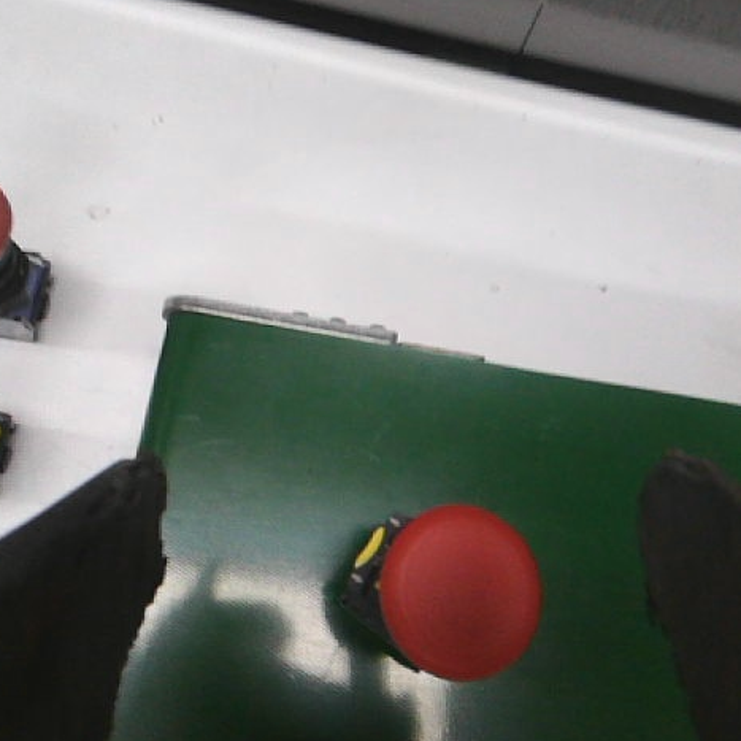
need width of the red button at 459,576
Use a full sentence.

The width of the red button at 459,576 is 36 mm.

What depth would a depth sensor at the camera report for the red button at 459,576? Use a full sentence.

The estimated depth of the red button at 459,576 from the camera is 174 mm.

